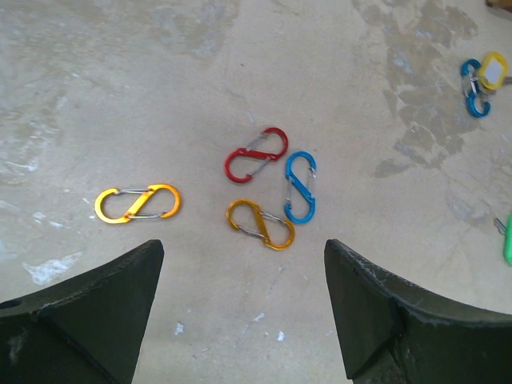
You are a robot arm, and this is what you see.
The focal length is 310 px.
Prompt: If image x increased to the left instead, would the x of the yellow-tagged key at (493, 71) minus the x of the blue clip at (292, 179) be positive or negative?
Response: negative

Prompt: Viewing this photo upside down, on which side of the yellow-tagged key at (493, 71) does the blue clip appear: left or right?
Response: right

